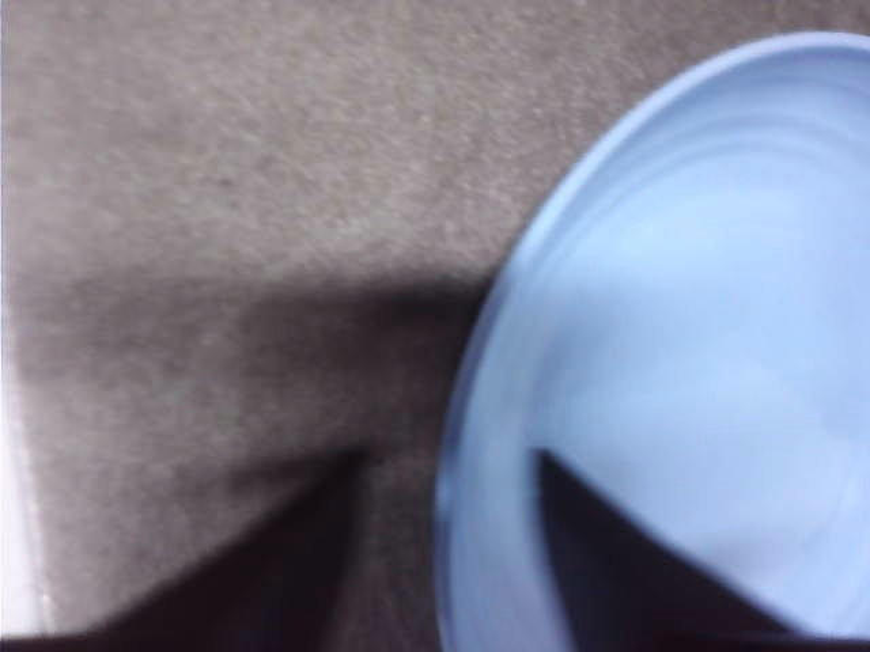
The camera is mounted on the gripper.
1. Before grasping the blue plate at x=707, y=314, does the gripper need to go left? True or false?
false
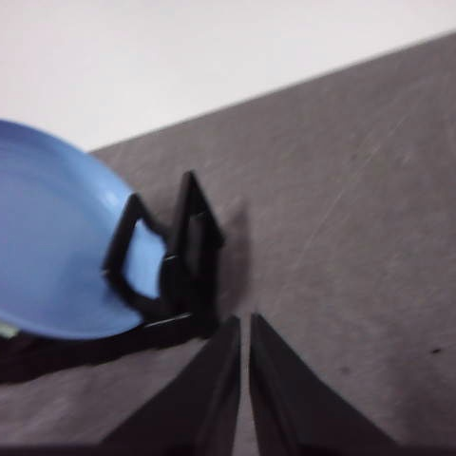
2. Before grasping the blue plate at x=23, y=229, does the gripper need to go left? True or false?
true
